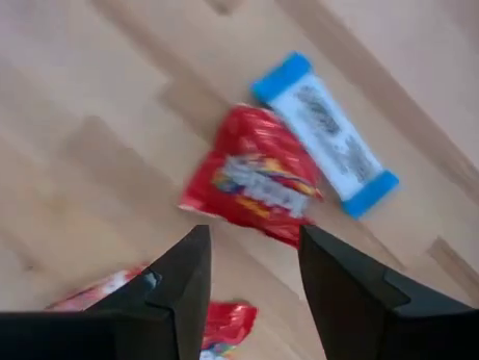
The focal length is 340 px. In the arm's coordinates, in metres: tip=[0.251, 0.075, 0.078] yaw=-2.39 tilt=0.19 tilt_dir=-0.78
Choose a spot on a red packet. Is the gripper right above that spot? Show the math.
Red packet: pixel (254, 187)
Going straight down, the gripper lands at: (251, 198)
Offset right in the picture ≈ 0.001 m
Offset up in the picture ≈ 0.004 m
Picture right, in the arm's axes = (cos(yaw), sin(yaw)) = (cos(-2.39), sin(-2.39)) = (-0.731, -0.683)
Picture up, in the arm's axes = (-sin(yaw), cos(yaw)) = (0.683, -0.731)
Move = offset right × picture right + offset up × picture up = 0.001 × (-0.731, -0.683) + 0.004 × (0.683, -0.731) = (0.002, -0.004) m
Goal = tip + move = (0.251, 0.075) + (0.002, -0.004) = (0.253, 0.071) m
Length of the move = √(0.002² + (-0.004)²) = 0.004 m
Lined up (within 0.02 m)? 0.004 < 0.02, so yes
